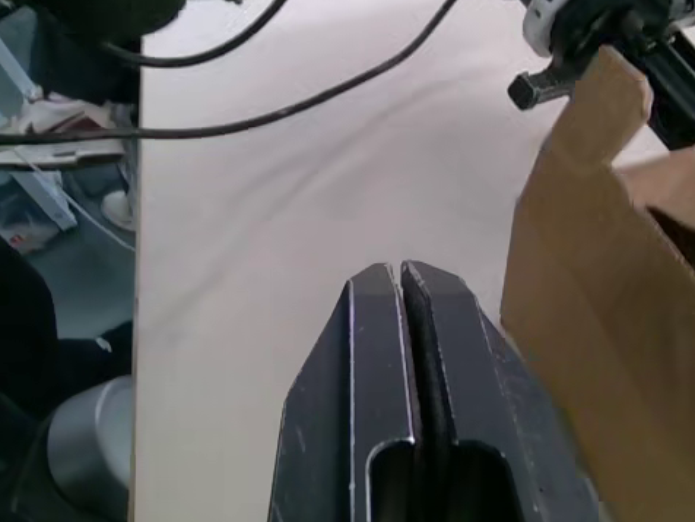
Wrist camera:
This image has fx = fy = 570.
- I'm trying to figure out if point x=149, y=462 or point x=216, y=252 is closer to the camera. Which?
- It looks like point x=149, y=462 is nearer.
- Order point x=532, y=244 and point x=154, y=81 by distance to the camera: which is closest?
- Point x=532, y=244 is closer.
- 20 cm: is point x=235, y=187 farther than that from the camera? (Y/N)
- Y
- Point x=149, y=462 to point x=235, y=187, how far?
- They're about 14.4 cm apart.
- Tell me the distance from the viewpoint to point x=557, y=274.
- About 16.9 cm from the camera.
